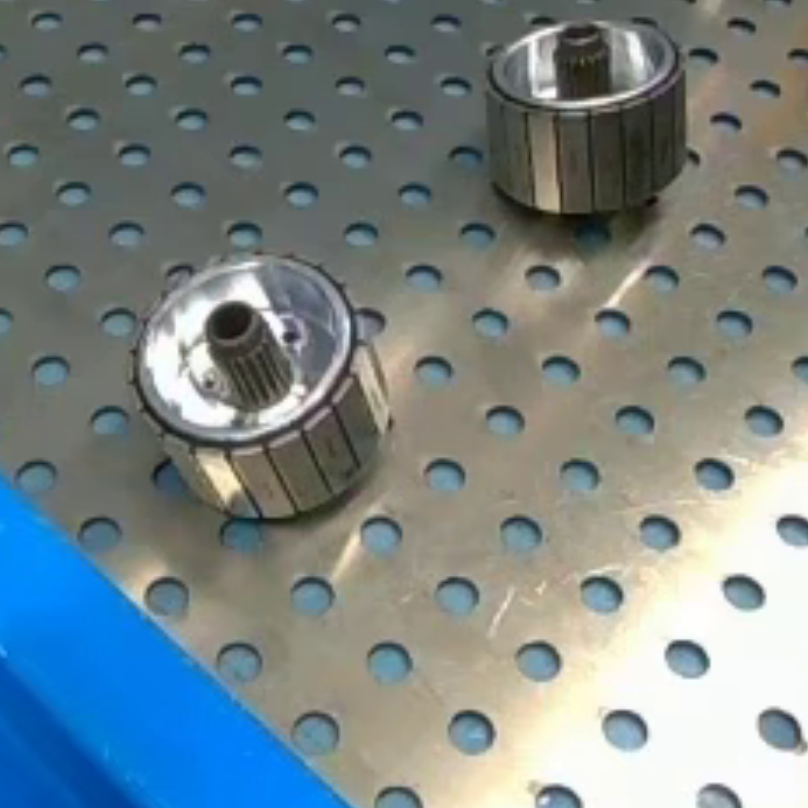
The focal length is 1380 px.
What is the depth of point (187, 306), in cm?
22.2
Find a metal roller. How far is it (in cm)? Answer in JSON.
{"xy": [264, 393], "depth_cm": 21.1}
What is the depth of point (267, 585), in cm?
21.2
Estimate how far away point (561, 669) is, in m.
0.20
